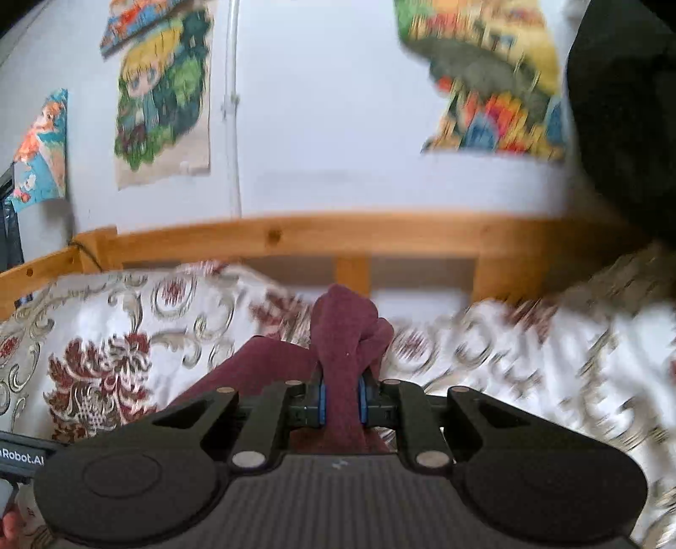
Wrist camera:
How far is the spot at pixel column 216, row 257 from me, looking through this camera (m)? Around 0.445 meters.
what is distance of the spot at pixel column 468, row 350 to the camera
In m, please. Around 0.325 meters.
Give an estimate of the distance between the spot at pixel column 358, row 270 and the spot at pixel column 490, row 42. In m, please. Around 0.414 meters.
